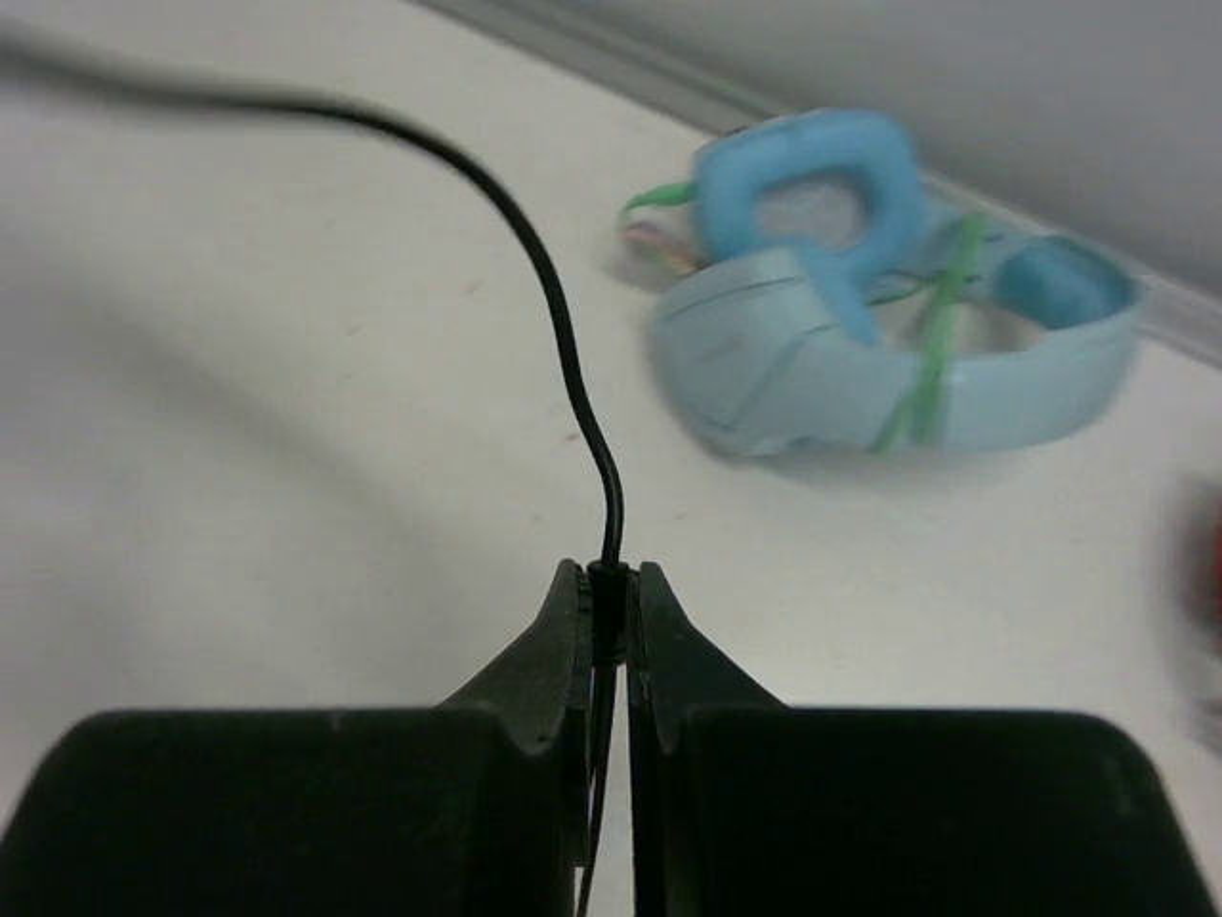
The light-blue headphones is roughly 20 cm across.
